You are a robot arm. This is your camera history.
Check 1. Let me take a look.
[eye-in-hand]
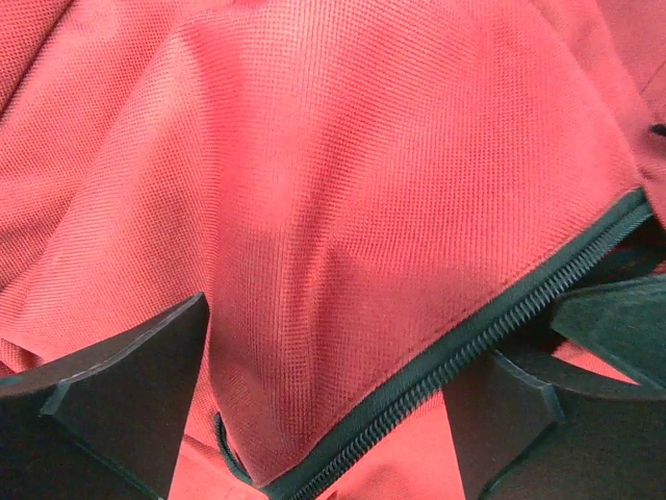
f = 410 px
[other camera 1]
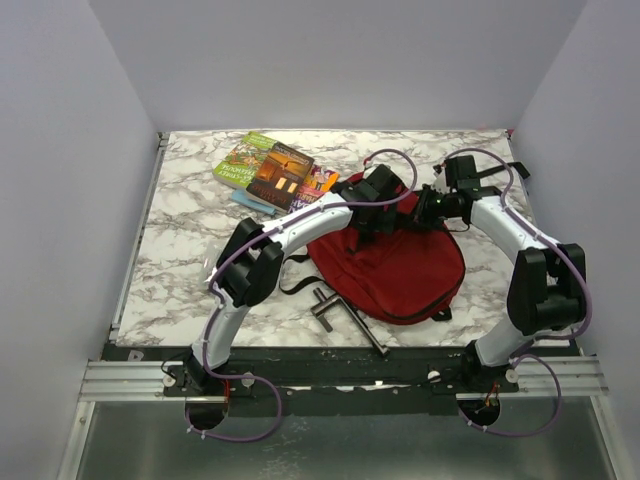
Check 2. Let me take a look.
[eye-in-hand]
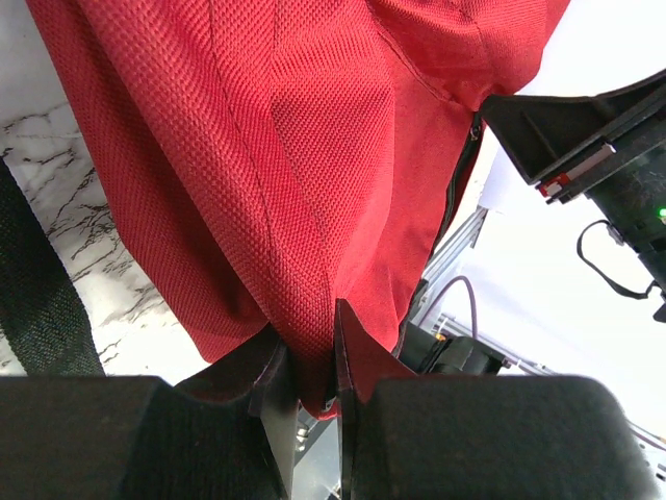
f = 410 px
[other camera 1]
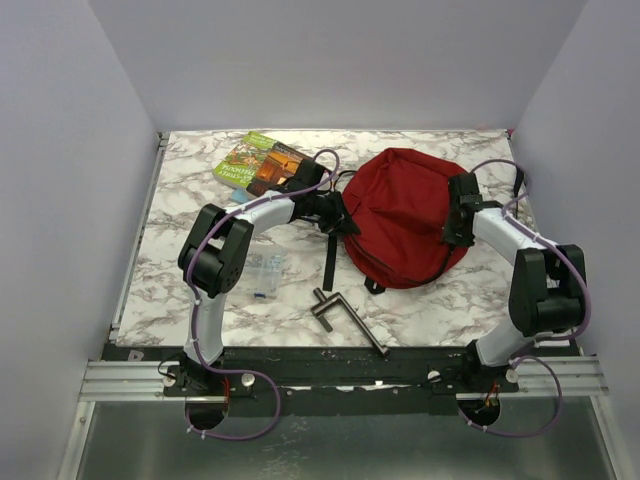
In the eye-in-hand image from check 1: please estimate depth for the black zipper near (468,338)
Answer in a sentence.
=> That's 95 mm.
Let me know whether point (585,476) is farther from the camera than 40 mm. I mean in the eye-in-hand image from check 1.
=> yes
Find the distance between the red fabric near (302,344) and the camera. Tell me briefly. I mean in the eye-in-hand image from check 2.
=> 110 mm from the camera.
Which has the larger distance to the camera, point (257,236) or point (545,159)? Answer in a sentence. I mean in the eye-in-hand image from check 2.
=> That would be point (545,159).
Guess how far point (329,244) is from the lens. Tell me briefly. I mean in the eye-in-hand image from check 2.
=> Somewhere near 137 mm.
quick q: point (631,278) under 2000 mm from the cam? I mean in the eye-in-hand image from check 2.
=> yes
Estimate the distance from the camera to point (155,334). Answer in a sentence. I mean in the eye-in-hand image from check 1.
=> I'd estimate 106 mm.
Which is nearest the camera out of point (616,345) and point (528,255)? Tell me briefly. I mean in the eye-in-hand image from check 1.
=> Should be point (528,255).
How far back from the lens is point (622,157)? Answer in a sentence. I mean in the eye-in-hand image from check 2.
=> Point (622,157) sits about 243 mm away.
